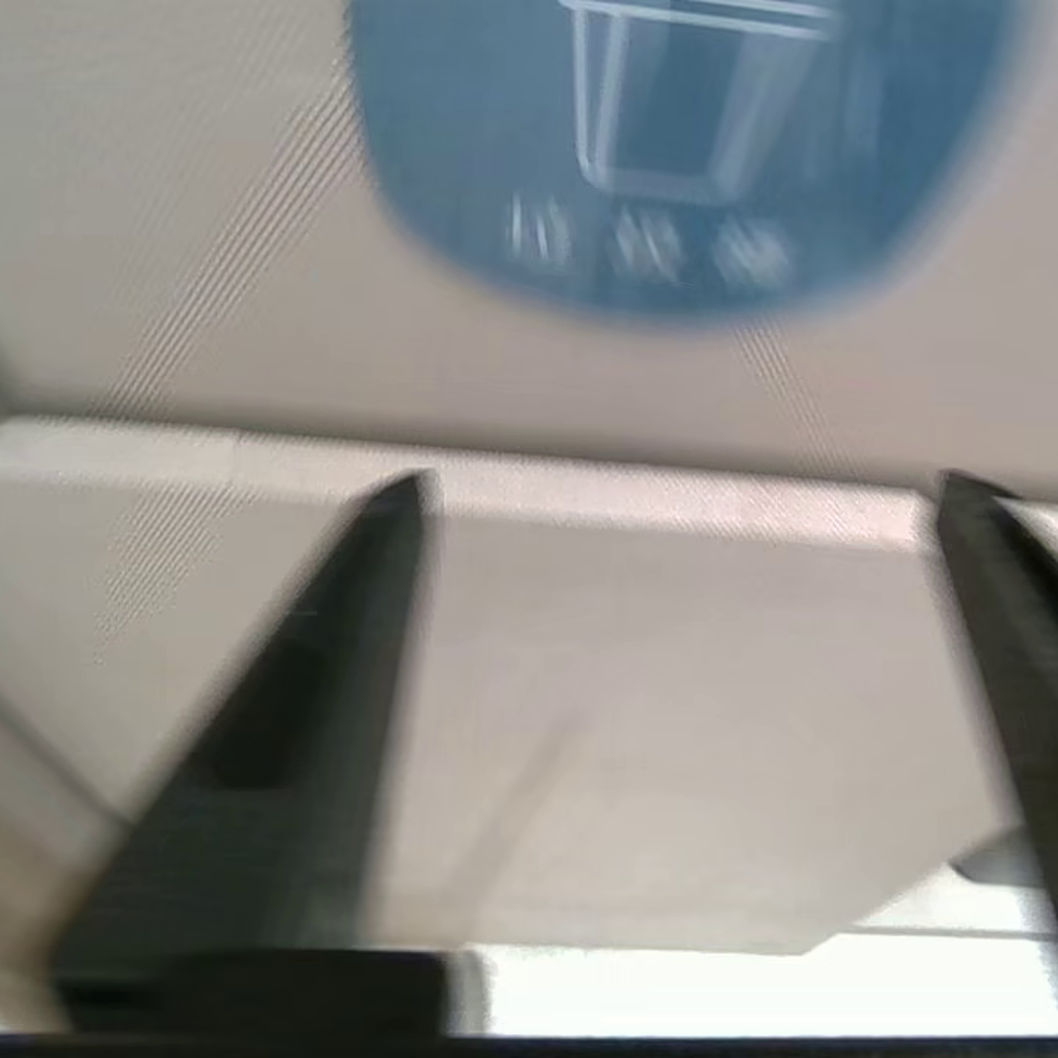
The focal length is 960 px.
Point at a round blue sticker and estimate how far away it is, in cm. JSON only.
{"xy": [667, 159], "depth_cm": 16.3}
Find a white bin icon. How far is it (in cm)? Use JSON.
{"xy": [739, 119], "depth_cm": 15.6}
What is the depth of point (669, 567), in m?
0.26
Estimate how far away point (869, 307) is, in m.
0.19
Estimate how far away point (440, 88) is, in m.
0.15
